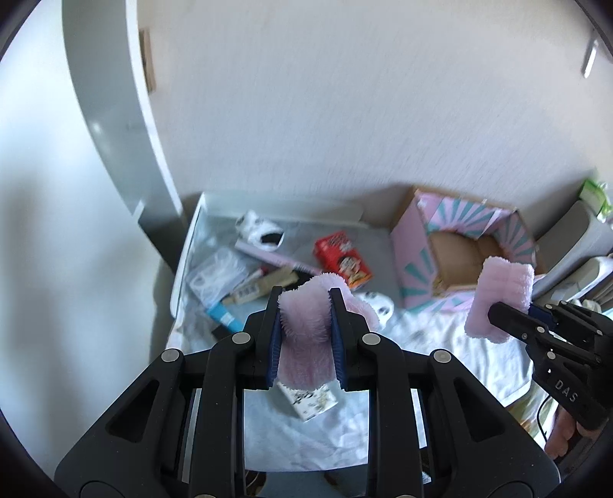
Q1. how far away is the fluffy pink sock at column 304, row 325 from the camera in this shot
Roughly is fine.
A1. Its depth is about 11 centimetres.

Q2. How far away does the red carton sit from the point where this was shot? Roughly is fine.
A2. That's 37 centimetres.

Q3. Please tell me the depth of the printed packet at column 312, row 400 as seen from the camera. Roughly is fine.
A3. I'd estimate 26 centimetres.

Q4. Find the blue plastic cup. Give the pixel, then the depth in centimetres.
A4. I can't answer that: there isn't a blue plastic cup in the photo.

